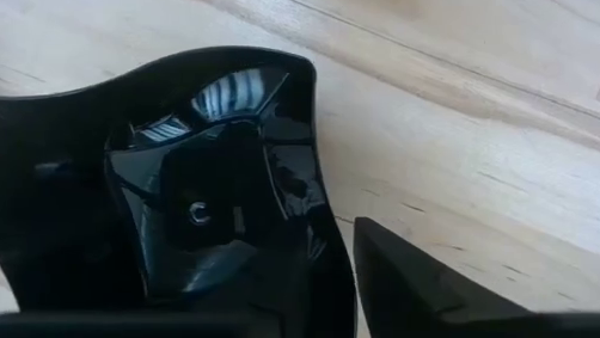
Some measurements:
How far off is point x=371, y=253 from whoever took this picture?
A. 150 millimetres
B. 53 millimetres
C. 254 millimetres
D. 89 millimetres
D
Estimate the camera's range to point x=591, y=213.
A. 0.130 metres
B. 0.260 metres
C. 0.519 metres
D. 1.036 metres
A
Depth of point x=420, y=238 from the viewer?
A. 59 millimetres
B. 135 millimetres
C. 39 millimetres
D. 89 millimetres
B
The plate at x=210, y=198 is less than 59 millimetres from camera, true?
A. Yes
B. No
B
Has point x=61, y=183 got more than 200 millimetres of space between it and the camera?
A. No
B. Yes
A
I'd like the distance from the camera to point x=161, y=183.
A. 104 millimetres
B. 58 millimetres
A
